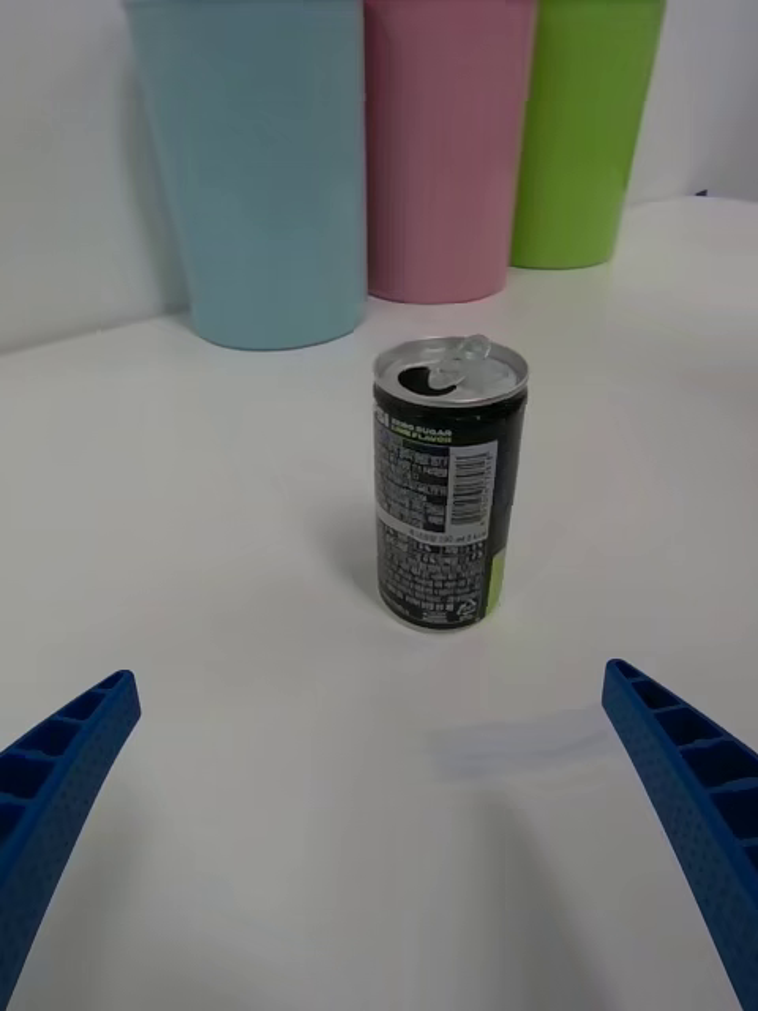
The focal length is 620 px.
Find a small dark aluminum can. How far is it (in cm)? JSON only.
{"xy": [446, 490], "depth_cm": 20.7}
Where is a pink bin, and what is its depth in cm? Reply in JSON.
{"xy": [446, 142], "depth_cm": 48.9}
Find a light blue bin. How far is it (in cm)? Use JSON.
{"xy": [261, 160], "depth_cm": 41.0}
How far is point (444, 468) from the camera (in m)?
0.202
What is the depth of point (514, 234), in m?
0.629
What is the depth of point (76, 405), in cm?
42.6
